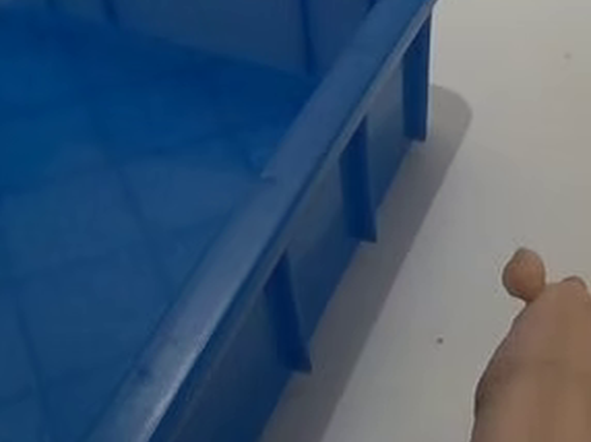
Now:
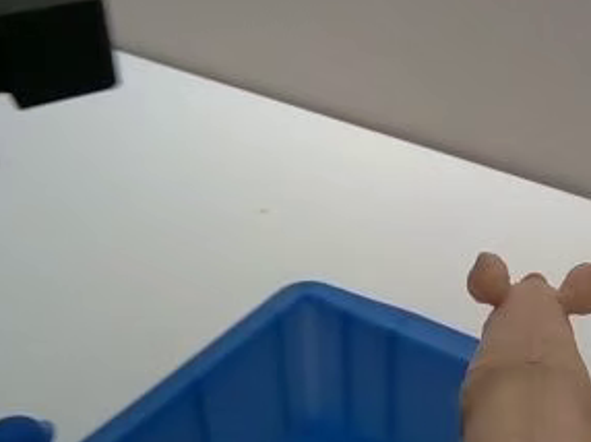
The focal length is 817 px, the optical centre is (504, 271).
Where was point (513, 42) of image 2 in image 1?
out of view
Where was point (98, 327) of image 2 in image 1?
out of view
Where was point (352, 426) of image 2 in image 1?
[57, 6]
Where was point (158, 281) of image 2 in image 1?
out of view
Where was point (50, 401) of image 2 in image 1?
out of view
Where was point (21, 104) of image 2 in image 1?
out of view
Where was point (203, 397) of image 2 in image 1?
out of view
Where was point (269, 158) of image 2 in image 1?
out of view
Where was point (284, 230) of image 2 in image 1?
out of view
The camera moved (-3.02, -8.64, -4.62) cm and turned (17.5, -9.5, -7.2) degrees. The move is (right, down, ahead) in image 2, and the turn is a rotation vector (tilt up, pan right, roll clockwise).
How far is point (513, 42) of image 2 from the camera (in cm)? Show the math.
Same point in image 1: out of view, so can't triangulate
Estimated depth ≈ 55.4 cm
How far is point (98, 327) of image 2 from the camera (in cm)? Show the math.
Same point in image 1: out of view, so can't triangulate
Estimated depth ≈ 41.8 cm
